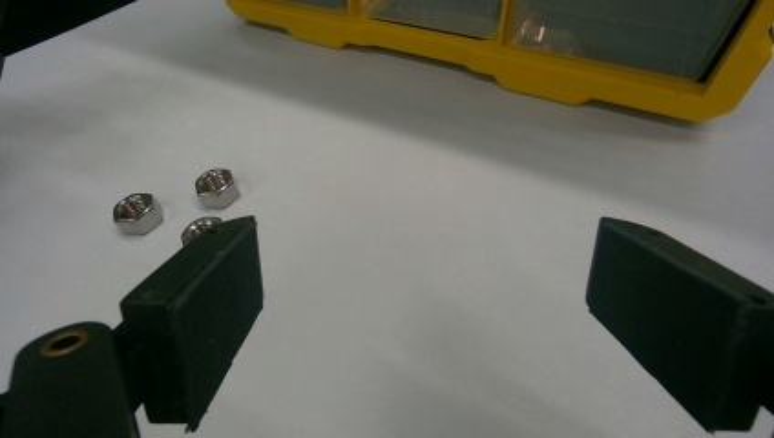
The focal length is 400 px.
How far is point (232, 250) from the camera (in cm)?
7.9
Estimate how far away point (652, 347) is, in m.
0.079
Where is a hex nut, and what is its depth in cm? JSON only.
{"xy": [137, 214], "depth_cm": 20.3}
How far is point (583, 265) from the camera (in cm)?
18.1
